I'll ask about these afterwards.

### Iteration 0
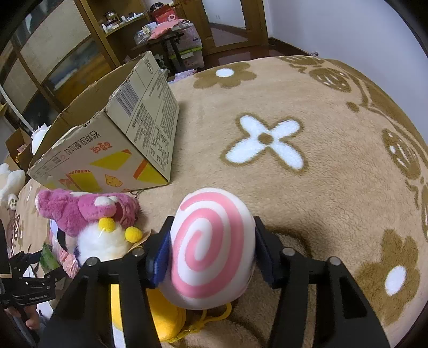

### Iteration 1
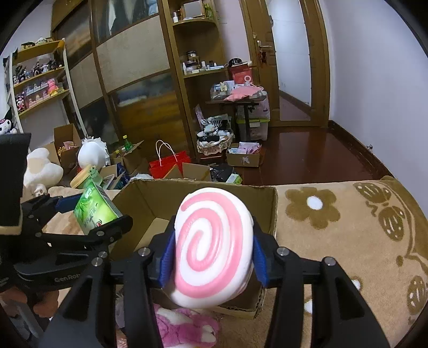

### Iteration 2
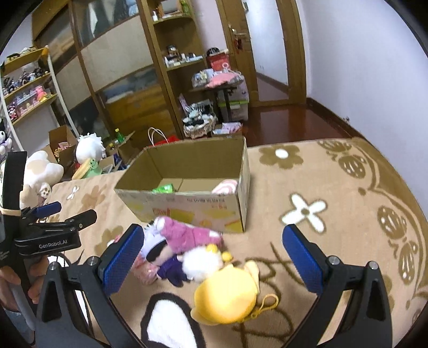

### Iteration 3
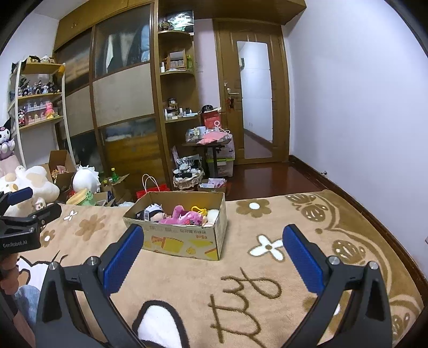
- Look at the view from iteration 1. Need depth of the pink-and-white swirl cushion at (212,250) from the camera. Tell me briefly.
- The camera is 8.7 cm from the pink-and-white swirl cushion at (212,250).
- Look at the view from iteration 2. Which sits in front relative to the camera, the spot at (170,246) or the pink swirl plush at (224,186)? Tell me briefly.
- That would be the spot at (170,246).
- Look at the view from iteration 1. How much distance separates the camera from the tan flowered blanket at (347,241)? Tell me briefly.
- 19.4 cm or so.
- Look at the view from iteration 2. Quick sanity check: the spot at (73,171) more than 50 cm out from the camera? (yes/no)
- yes
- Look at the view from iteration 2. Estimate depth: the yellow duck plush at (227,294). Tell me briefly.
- 17.2 cm from the camera.
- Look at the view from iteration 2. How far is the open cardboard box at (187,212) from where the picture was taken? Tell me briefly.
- It's 26.6 cm away.
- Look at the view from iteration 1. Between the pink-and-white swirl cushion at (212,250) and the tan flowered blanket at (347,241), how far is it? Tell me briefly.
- I'd say 26.1 cm.
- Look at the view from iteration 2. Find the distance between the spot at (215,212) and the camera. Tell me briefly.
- Depth: 25.1 cm.
